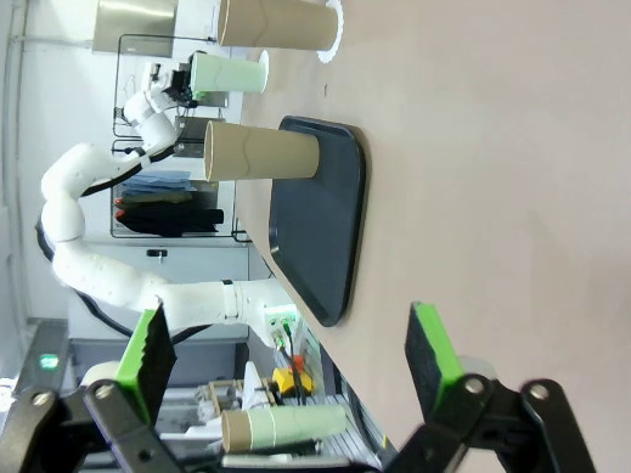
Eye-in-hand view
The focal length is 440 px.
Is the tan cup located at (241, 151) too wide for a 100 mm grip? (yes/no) no
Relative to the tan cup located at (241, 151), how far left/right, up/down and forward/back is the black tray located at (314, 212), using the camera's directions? right: 102 mm, down: 83 mm and forward: 50 mm
